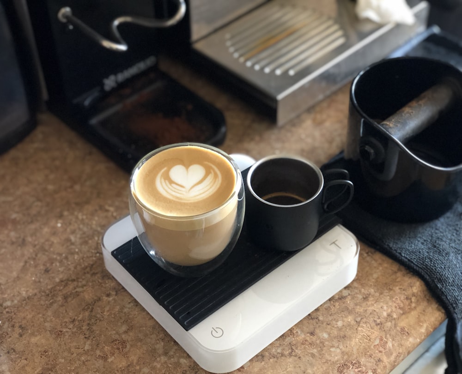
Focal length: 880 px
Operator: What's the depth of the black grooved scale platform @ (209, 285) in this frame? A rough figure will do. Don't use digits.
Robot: sixty-eight centimetres
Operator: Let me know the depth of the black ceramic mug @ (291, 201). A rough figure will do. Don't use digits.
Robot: seventy-one centimetres
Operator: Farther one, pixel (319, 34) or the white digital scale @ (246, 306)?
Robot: pixel (319, 34)
